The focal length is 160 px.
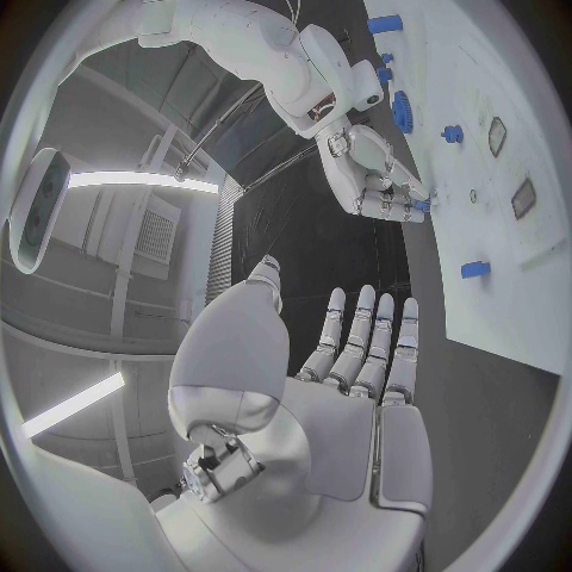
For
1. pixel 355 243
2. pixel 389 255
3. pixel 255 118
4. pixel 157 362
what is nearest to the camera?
pixel 389 255

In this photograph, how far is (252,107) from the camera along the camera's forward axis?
81.6cm

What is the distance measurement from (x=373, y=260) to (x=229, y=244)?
1.261m

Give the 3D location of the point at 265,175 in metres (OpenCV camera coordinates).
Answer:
(-0.201, -0.769, 1.263)

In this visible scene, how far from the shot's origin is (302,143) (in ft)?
3.421

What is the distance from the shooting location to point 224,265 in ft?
4.868

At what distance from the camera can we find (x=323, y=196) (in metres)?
0.837

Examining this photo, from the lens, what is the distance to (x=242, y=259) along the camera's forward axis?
1295mm

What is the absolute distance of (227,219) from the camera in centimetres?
153.8

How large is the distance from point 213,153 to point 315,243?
1041 mm

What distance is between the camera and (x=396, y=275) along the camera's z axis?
1.861ft

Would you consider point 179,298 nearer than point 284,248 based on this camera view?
No

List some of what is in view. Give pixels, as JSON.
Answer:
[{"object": "board", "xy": [501, 250]}]

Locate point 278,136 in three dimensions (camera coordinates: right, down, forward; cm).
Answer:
(-7.6, -88.9, 99.9)

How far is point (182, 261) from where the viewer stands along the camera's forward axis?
6.580 ft

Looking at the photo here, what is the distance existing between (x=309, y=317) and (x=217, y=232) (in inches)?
52.84

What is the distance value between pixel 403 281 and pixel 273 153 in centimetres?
115.2
